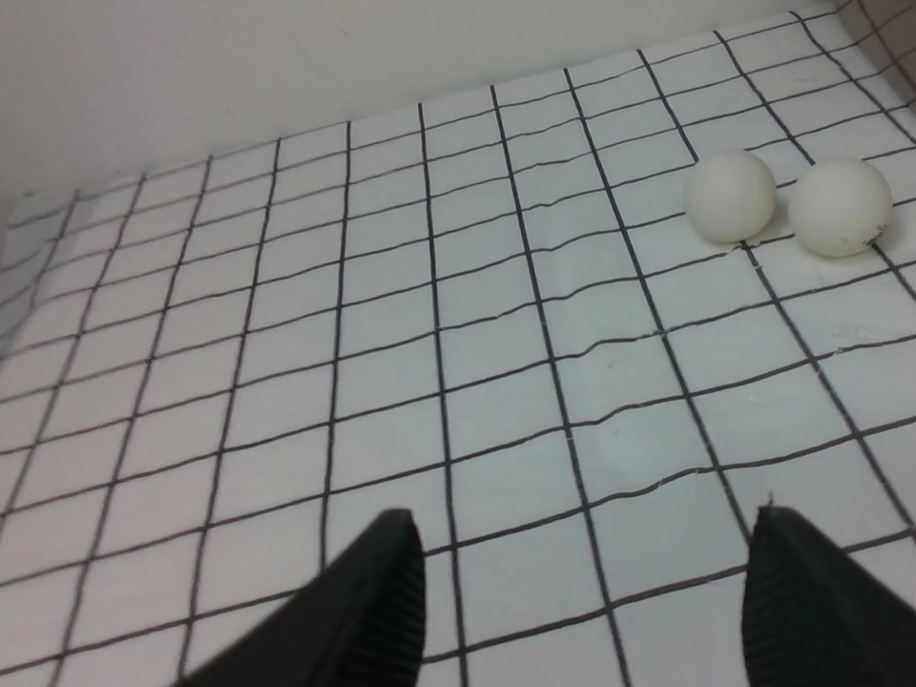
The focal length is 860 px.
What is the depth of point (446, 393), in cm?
35.8
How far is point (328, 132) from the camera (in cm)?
56.6
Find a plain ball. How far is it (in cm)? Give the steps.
Pixel: (729, 184)
Edges: (684, 196), (775, 196)
Span in pixels = 775 - 684 = 91 px
True span ~ 3.9 cm
Distance from the camera = focal length * true span / span in pixels = 860 * 3.9 / 91 = 36.9 cm
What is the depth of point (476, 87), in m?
0.565
